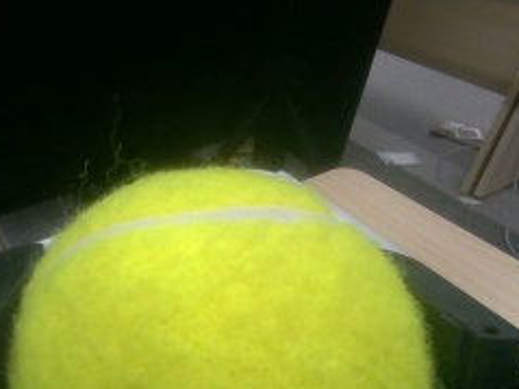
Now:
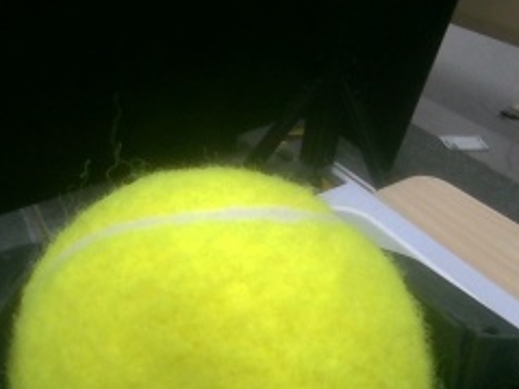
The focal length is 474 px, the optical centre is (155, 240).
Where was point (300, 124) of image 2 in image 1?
[249, 142]
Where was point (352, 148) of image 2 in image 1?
[299, 164]
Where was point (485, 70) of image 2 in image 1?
[416, 94]
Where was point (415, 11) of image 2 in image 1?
[347, 37]
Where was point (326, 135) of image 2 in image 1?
[274, 151]
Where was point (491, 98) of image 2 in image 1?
[422, 119]
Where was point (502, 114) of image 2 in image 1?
[432, 133]
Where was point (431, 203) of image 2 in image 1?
[351, 189]
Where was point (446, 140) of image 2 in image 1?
[383, 156]
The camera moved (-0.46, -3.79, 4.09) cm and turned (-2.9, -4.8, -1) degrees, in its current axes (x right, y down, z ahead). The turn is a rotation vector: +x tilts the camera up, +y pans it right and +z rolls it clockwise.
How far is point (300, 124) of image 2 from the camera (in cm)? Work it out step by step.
Same point in image 1: (249, 142)
Lens distortion: small
Without the rotation = (249, 142) rotated by (2.9, 4.8, 1) degrees = (294, 116)
Disparity in y = 116 - 124 = -8 px, too small to triangulate
Depth by eye: about 144.4 cm
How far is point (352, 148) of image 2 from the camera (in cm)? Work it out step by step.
Same point in image 1: (299, 164)
Lens distortion: small
Without the rotation = (299, 164) rotated by (2.9, 4.8, 1) degrees = (347, 139)
Disparity in y = 139 - 148 = -9 px, too small to triangulate
Depth by eye: about 154.7 cm
